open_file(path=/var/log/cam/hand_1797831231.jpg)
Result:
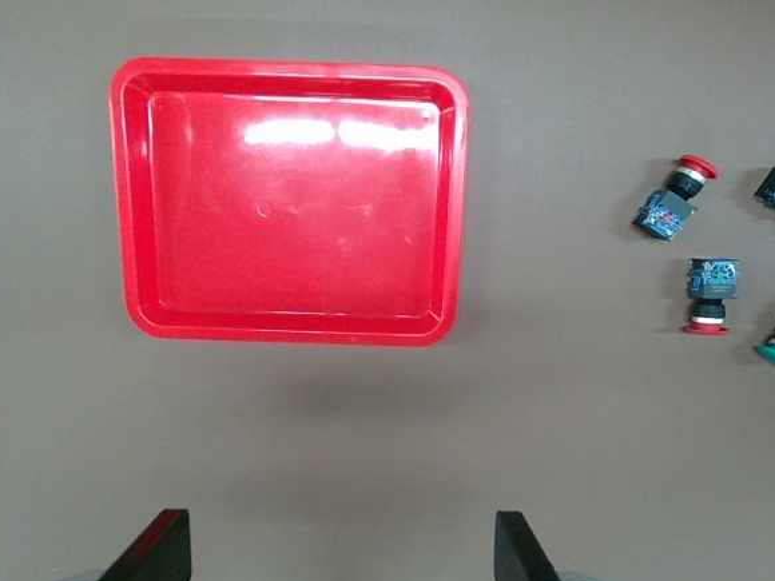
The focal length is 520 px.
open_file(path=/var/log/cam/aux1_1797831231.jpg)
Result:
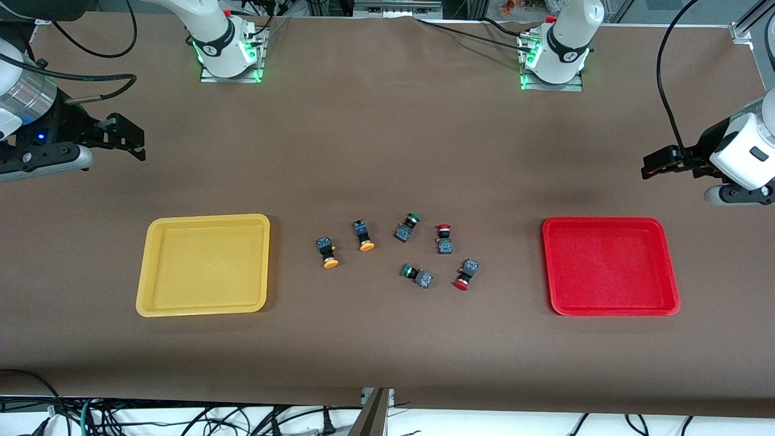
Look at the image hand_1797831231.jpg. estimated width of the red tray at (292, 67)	33.4 cm.
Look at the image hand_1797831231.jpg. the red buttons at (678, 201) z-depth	49.5 cm.
